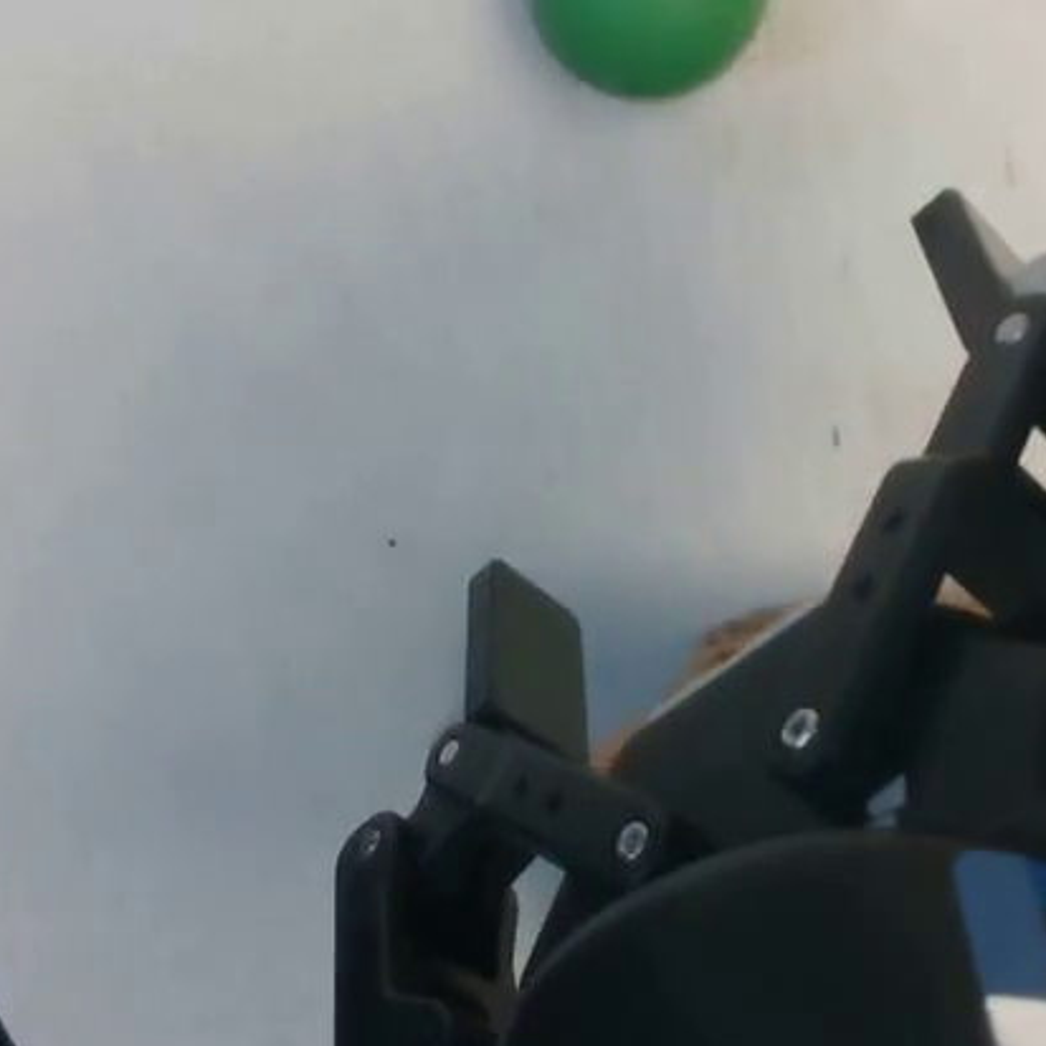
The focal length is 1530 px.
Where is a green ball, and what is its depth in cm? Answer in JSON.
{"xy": [631, 49], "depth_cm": 26.9}
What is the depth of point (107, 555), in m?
0.404
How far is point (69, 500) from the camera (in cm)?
39.4
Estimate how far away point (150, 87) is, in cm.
32.4
